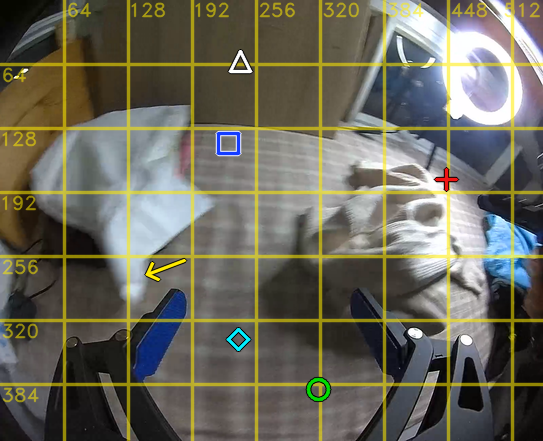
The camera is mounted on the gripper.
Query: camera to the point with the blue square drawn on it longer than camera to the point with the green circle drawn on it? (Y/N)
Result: Y.
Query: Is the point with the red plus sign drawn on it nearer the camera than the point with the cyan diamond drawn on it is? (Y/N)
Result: N.
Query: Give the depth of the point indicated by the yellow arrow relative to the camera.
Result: Around 8.4 in.
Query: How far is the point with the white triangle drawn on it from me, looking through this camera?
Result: The point with the white triangle drawn on it sits about 11.3 in away.
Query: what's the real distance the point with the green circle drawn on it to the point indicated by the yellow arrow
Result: About 9.4 in, straight-line.
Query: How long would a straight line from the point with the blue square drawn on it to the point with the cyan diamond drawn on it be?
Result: Close to 12.2 in.
